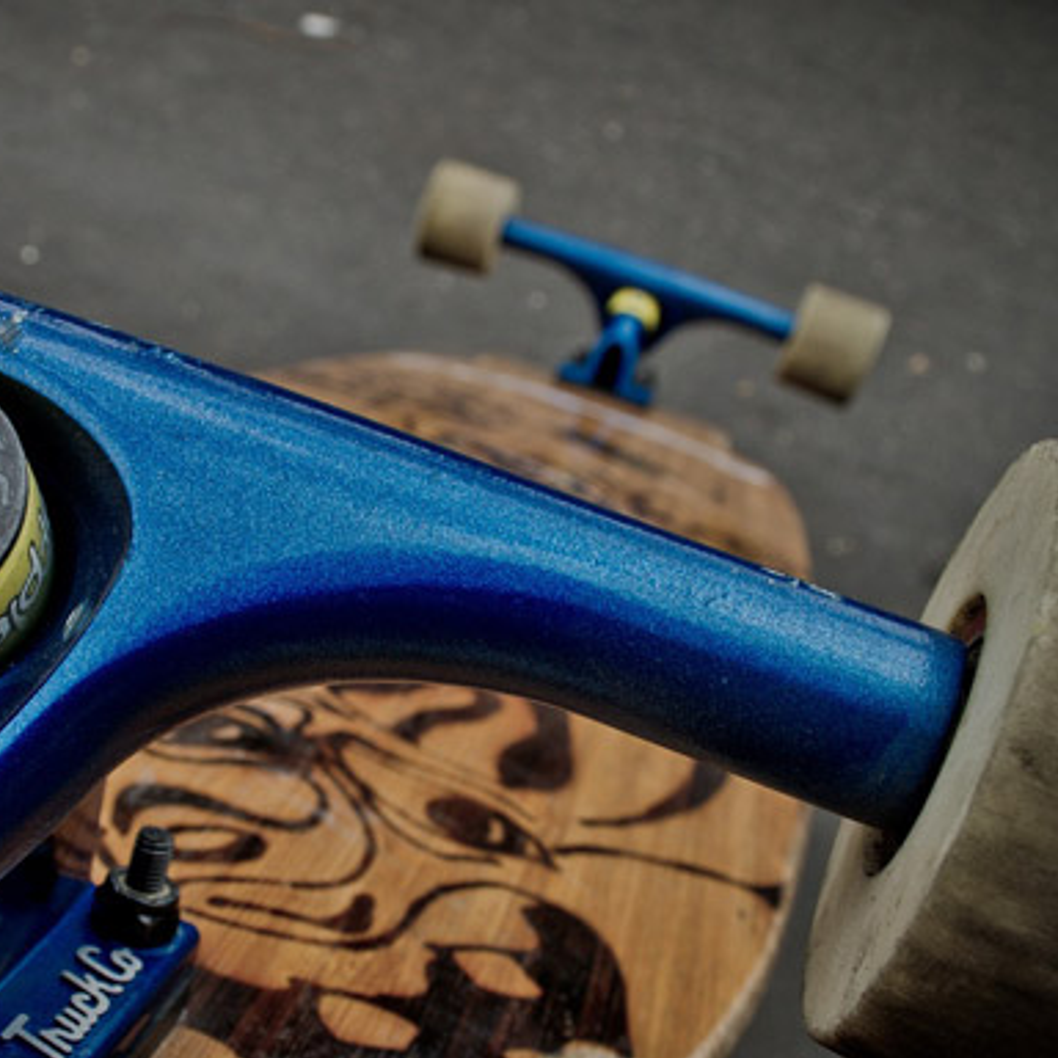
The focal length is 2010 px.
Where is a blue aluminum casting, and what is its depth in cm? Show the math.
Pixel: (646, 279)
Opposite edges: (502, 241), (783, 340)
Apparent size = sqrt((783 - 502)^2 + (340 - 241)^2) = 298 px
Real size: about 15.6 cm
Depth = focal length * real size / apparent size = 2010 * 15.6 / 298 = 105.2 cm
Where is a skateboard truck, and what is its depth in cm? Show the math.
Pixel: (646, 293)
Opposite edges: (420, 216), (866, 370)
Apparent size = sqrt((866 - 420)^2 + (370 - 216)^2) = 472 px
Real size: about 24.4 cm
Depth = focal length * real size / apparent size = 2010 * 24.4 / 472 = 103.9 cm
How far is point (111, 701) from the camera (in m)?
0.347
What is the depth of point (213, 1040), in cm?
50.2
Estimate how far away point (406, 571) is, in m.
0.348
